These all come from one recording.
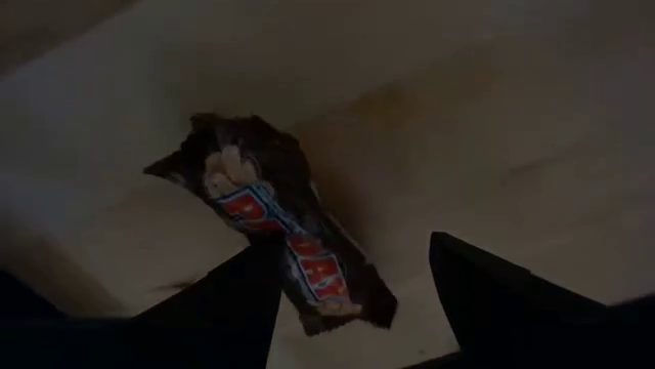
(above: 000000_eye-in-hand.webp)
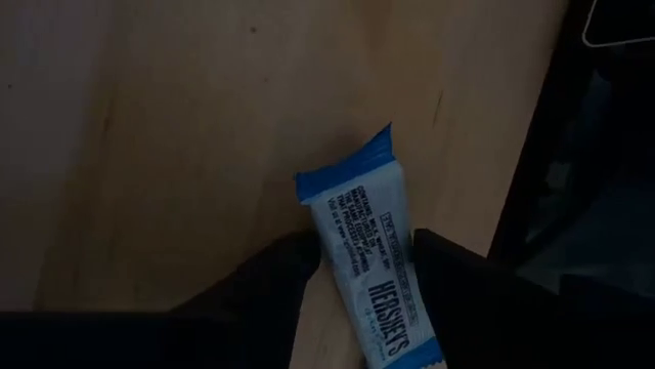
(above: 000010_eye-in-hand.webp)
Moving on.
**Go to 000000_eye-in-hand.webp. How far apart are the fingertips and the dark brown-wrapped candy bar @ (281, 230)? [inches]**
1.1 in.

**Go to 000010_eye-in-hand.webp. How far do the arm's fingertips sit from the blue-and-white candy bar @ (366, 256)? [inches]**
0.6 in.

